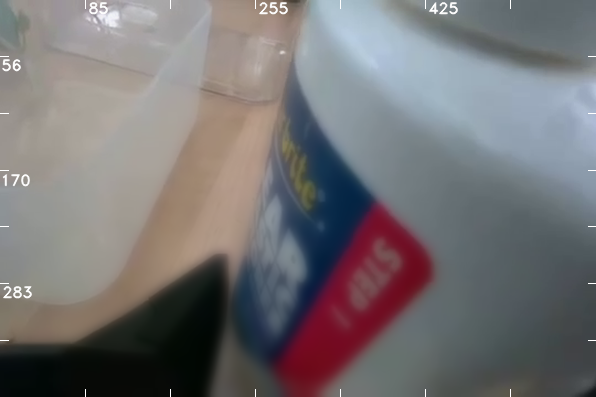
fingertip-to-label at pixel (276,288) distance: 4.5 centimetres
